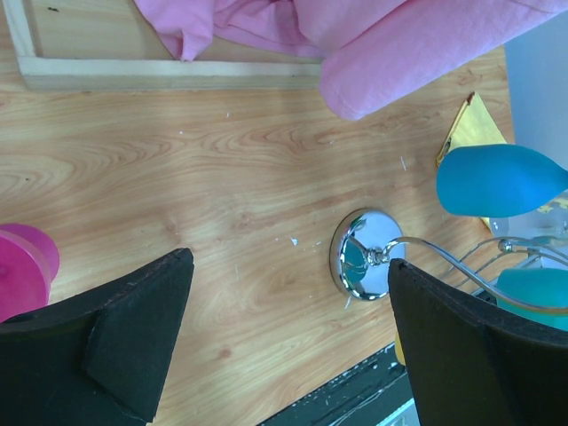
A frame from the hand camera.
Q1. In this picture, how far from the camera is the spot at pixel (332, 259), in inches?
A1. I'd estimate 20.5 in.

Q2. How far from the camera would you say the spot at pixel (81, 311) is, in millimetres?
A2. About 80 mm.

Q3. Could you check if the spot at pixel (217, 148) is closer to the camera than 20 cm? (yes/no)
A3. No

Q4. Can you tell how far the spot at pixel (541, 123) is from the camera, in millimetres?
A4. 779 mm from the camera.

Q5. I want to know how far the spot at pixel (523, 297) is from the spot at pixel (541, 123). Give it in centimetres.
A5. Approximately 56.0 cm.

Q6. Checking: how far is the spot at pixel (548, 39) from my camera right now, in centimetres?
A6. The depth is 72.7 cm.

